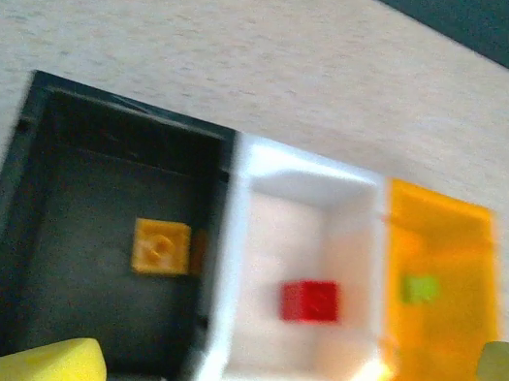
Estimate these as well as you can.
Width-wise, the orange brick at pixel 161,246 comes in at 3.5 cm.
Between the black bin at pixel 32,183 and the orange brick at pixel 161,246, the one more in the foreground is the black bin.
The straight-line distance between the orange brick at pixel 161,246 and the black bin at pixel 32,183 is 8.2 cm.
